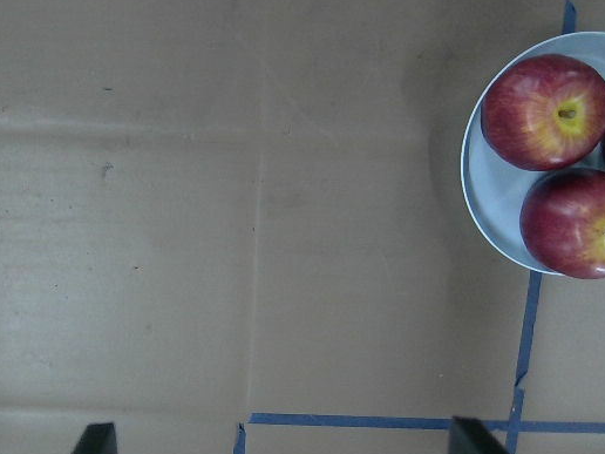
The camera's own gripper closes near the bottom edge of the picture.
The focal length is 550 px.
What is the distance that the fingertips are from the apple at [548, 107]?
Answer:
Roughly 12.2 inches.
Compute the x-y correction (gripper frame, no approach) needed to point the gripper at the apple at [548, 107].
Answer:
Right: 7.5 inches and up: 4.7 inches.
